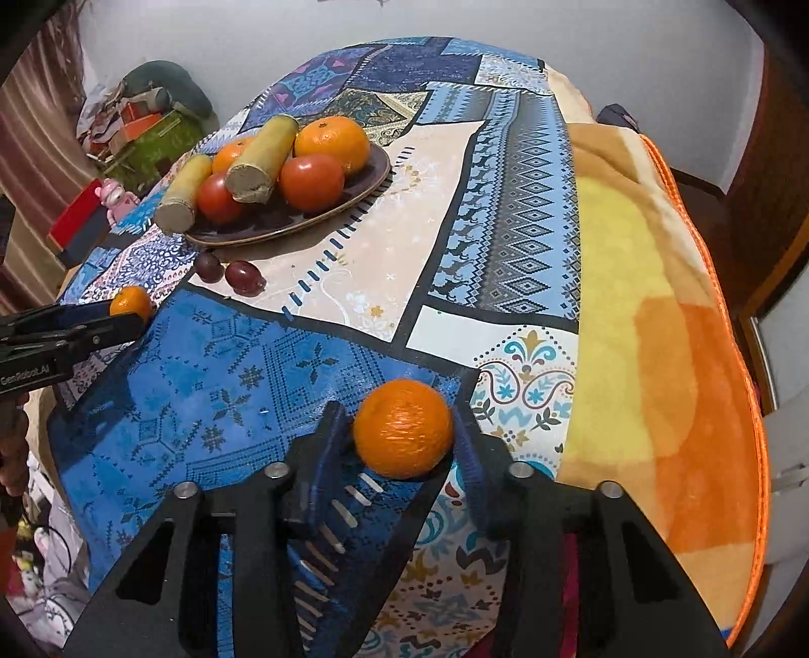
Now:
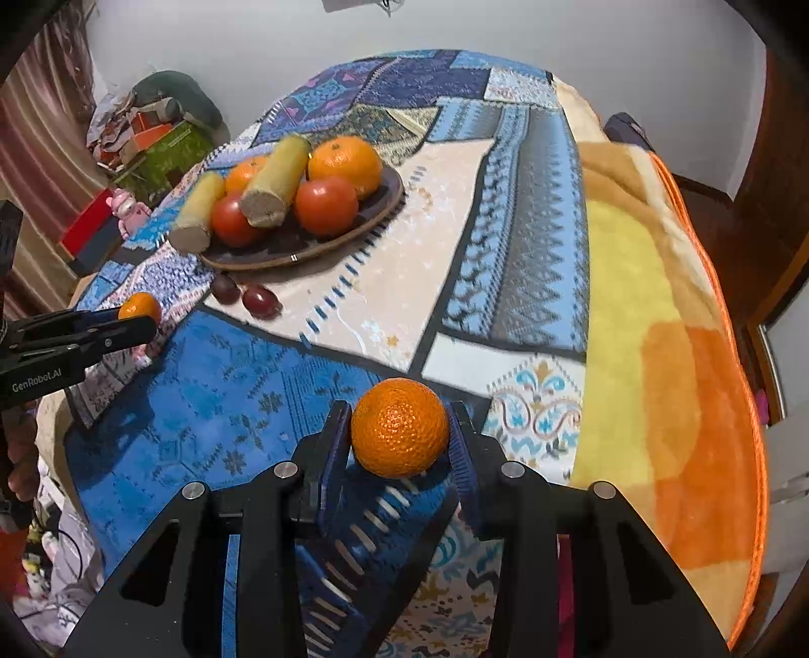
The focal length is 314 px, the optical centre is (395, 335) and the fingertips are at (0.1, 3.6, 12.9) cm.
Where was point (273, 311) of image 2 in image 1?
[256, 286]
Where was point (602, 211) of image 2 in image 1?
[592, 188]
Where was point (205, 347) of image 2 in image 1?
[187, 324]
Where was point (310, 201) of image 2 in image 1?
[295, 176]
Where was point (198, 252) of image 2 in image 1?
[183, 231]
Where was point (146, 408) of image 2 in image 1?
[127, 387]
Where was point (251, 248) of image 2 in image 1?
[236, 225]
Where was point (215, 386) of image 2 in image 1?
[196, 362]
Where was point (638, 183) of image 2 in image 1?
[628, 162]
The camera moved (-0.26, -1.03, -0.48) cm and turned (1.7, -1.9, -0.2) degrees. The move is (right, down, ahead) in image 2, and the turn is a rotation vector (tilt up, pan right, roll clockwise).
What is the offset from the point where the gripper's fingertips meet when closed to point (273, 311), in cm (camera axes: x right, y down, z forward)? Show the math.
Same point in image 1: (256, 286)
Lens distortion: too large to triangulate
Depth by eye ≈ 19.4 cm
Right of the camera ≈ -8.0 cm
Down from the camera ≈ -1.6 cm
Offset = (right, down, depth) − fingertips = (-8.0, -1.6, 19.4) − (0.1, 3.6, 12.9) = (-8.1, -5.2, 6.5) cm
If I closed now, would that point be between the fingertips? no
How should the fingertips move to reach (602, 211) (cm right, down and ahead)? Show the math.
Same point in image 1: (592, 188)
Lens distortion: too large to triangulate
Depth by eye ≈ 17.6 cm
Right of the camera ≈ 14.9 cm
Down from the camera ≈ -8.9 cm
Offset = (right, down, depth) − fingertips = (14.9, -8.9, 17.6) − (0.1, 3.6, 12.9) = (14.8, -12.5, 4.7) cm
If I closed now, would that point be between the fingertips? no
